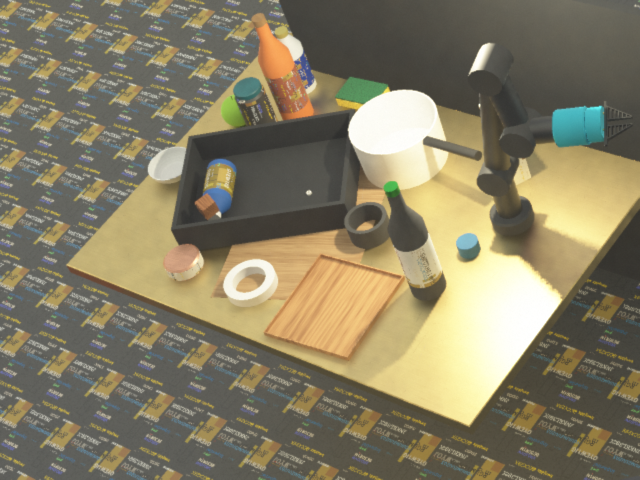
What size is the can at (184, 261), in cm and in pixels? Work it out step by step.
Physical span ≈ 8.3 cm
Opposite edges: (166, 271), (200, 254)
Span in the image = √((200 − 166)² + (271 − 254)²) = 38 px
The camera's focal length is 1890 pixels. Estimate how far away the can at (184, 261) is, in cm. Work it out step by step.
Distance from the camera = focal length × physical span ÷ span in the image = 1890 × 8.3 ÷ 38 = 412.8 cm
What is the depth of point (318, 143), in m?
4.320
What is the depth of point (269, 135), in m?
4.323
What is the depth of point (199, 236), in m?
4.164
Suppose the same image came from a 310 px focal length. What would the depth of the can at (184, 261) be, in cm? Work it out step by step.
Distance from the camera = focal length × physical span ÷ span in the image = 310 × 8.3 ÷ 38 = 67.7 cm
